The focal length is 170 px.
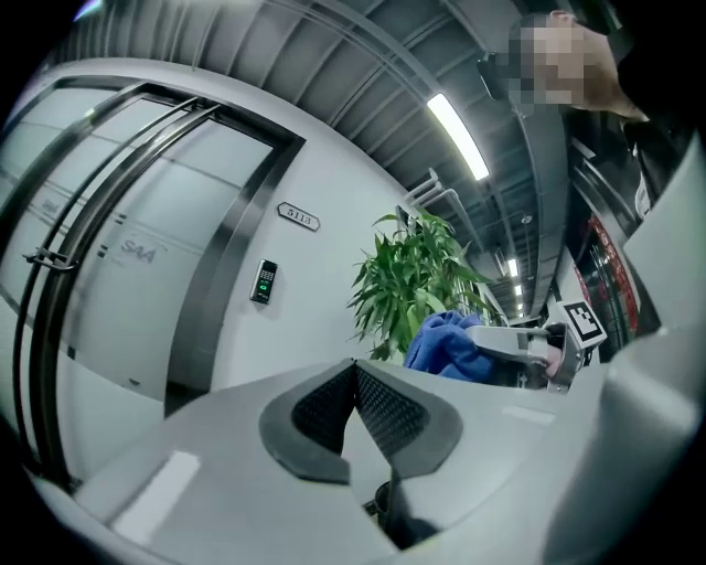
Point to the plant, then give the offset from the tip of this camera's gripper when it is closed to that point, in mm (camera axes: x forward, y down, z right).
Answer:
(418, 281), offset (538, -39, 259)

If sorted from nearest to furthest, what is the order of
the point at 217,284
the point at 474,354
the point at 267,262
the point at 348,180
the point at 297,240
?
1. the point at 474,354
2. the point at 217,284
3. the point at 267,262
4. the point at 297,240
5. the point at 348,180

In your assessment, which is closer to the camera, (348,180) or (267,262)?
(267,262)

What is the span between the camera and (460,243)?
3.12 m

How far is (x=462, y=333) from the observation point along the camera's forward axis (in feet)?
0.52

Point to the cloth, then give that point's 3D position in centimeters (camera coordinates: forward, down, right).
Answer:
(441, 341), at (16.3, 6.9, 9.7)

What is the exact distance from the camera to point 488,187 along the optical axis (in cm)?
185.9

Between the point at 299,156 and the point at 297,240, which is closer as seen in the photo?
the point at 297,240

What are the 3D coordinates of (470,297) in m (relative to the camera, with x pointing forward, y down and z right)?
(0.604, 0.079, 0.488)

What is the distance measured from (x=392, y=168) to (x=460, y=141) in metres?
0.94

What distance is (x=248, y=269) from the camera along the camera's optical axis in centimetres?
65.9

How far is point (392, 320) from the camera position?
549mm

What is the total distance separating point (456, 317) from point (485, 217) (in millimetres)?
3299

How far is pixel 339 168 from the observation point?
52.25 inches

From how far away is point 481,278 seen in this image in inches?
21.63

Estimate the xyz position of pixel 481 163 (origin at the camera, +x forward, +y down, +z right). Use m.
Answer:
(1.437, -1.358, 1.523)

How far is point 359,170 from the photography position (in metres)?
1.53

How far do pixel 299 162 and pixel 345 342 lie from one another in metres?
1.26

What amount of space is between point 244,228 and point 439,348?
0.84 metres
